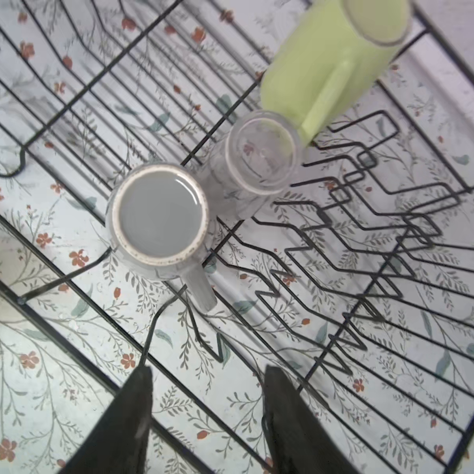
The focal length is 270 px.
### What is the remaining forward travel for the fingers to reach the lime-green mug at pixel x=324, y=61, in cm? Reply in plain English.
The forward offset of the lime-green mug at pixel x=324, y=61 from the gripper's fingertips along the gripper's axis is 16.3 cm.

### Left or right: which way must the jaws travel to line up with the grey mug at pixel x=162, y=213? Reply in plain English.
Aligning the TCP with the grey mug at pixel x=162, y=213 requires a shift to the left.

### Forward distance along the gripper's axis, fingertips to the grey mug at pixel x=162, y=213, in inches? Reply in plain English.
In the gripper's forward direction, the gap from the tips to the grey mug at pixel x=162, y=213 measures 3.0 in.

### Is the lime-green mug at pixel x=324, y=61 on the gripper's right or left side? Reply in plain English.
The side of the gripper that the lime-green mug at pixel x=324, y=61 is on is the right.

